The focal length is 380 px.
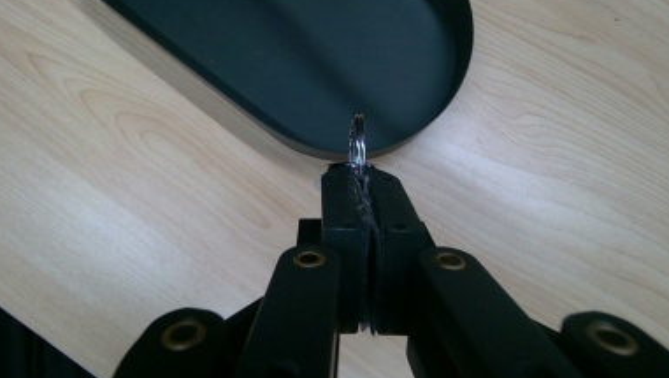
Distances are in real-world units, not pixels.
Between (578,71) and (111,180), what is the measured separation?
1.051ft

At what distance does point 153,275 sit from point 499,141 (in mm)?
239

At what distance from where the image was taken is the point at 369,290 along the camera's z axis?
8.5 centimetres

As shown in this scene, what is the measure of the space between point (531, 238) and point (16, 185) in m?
0.335

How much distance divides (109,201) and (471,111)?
0.800ft

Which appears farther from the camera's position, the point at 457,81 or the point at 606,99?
the point at 606,99

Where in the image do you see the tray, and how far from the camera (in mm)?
[446, 81], 253 mm

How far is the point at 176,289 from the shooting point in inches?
9.33

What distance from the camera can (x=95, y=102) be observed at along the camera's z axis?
0.817 feet

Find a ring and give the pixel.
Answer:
(359, 141)

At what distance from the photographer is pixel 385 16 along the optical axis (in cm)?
25.7

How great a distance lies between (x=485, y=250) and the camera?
246 millimetres

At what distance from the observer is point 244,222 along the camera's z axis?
243mm

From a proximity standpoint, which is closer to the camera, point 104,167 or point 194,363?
point 194,363

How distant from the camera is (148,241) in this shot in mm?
240

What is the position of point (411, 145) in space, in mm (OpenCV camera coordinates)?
(50, -29, 252)

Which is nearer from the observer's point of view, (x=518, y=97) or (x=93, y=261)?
(x=93, y=261)

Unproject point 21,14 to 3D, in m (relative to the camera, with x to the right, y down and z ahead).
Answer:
(-0.215, -0.120, 0.255)

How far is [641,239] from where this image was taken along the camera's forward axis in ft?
0.819
